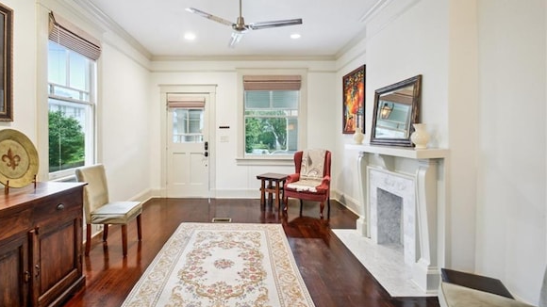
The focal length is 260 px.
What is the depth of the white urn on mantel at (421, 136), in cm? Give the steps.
Edge pixels: (420, 123), (420, 149)
True span ≈ 21.9 cm
Span in the image = 149 - 123 = 26 px
Distance = focal length × true span / span in the image = 260 × 21.9 / 26 = 219.0 cm
